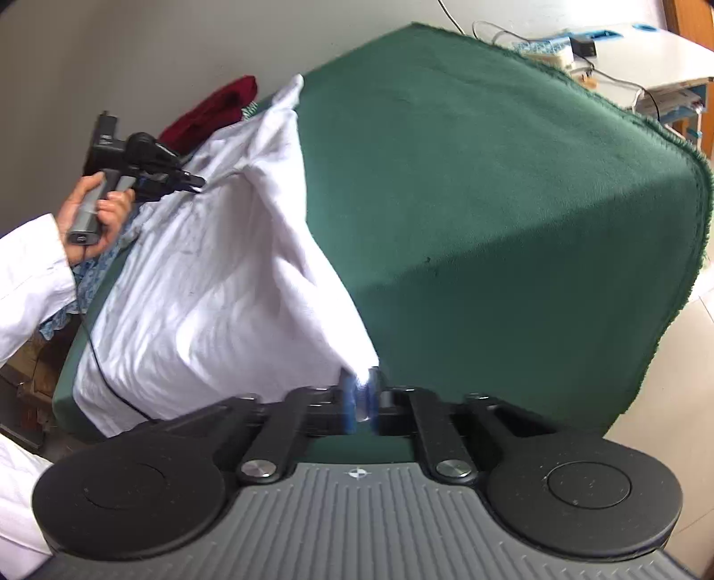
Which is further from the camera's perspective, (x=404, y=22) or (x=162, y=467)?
(x=404, y=22)

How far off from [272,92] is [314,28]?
198 millimetres

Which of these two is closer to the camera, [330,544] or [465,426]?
[330,544]

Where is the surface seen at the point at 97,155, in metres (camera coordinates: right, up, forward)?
(-0.309, 0.166, 0.265)

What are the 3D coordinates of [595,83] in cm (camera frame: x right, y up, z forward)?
(40.8, 37.5, 37.5)

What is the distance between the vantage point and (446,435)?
0.226ft

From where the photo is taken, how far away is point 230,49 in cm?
58.5

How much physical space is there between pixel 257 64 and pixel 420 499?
0.878 meters

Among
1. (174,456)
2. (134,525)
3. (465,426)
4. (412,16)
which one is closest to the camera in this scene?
(134,525)

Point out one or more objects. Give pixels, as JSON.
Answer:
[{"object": "white T-shirt", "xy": [214, 290]}, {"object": "green tablecloth", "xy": [513, 187]}, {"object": "cable", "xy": [99, 367]}, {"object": "desk", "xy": [647, 58]}]

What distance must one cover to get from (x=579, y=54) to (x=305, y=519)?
78.5 centimetres

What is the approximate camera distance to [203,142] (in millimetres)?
550

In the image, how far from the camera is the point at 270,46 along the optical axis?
596 mm

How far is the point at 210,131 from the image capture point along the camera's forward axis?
0.550 metres

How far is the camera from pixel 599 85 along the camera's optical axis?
37.1cm

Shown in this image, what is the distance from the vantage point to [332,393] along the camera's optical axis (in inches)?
3.88

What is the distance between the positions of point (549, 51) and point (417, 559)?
2.428 feet

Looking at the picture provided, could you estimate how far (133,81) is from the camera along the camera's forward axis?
0.579 metres
